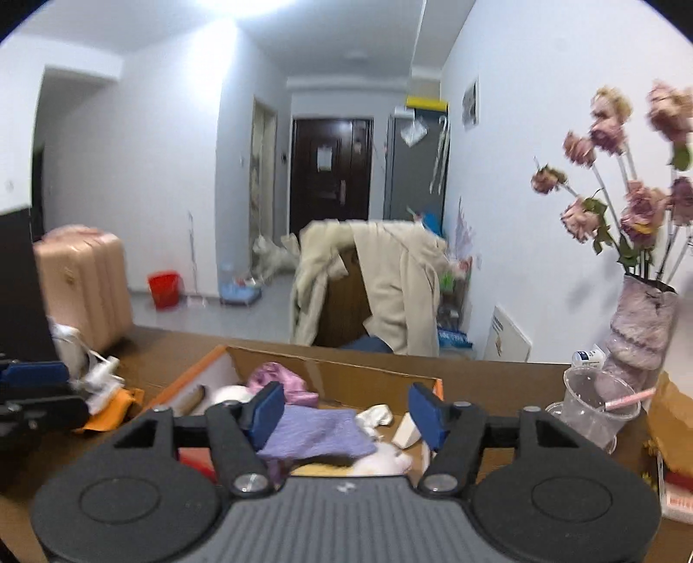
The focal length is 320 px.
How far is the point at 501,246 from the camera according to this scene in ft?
4.575

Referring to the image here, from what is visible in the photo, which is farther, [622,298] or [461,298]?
[461,298]

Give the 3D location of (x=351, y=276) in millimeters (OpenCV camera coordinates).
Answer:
(7, -124, 1111)

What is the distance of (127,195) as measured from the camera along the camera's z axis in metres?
2.483

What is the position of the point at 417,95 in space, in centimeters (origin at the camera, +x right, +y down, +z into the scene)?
(75.8, -240.7, 292.4)

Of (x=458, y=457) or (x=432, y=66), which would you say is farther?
(x=432, y=66)

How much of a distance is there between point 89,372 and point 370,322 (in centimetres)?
86.6

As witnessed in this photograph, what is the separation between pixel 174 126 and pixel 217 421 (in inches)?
123.70

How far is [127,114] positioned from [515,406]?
12.044ft

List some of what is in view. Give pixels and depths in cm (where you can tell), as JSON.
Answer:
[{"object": "purple cloth", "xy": [316, 433], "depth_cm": 32.9}, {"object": "white plush", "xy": [381, 464], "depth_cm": 30.2}, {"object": "clear plastic cup", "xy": [598, 412]}, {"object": "pink suitcase", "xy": [82, 282], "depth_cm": 44.6}]

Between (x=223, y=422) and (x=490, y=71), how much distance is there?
203.8cm

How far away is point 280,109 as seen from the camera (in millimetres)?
3657

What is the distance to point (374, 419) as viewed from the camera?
428 mm

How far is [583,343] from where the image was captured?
27.78 inches

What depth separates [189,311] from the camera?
2648 millimetres

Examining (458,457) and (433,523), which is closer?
(433,523)

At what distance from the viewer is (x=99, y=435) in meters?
0.337

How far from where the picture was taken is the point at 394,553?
0.123 feet
